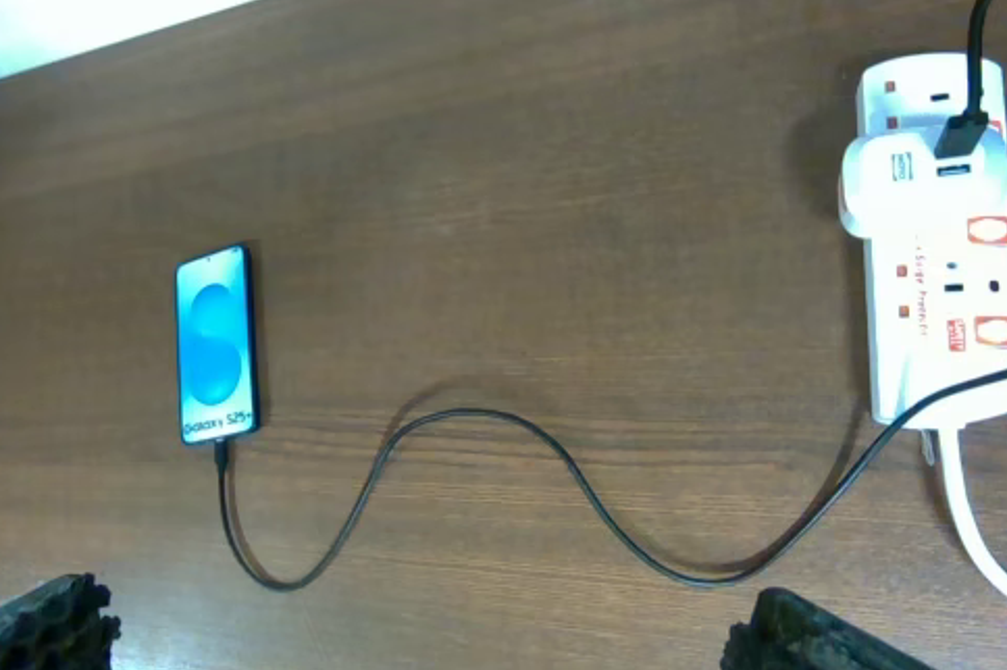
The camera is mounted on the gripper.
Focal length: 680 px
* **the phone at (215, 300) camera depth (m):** 0.562
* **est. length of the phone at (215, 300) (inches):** 6.1
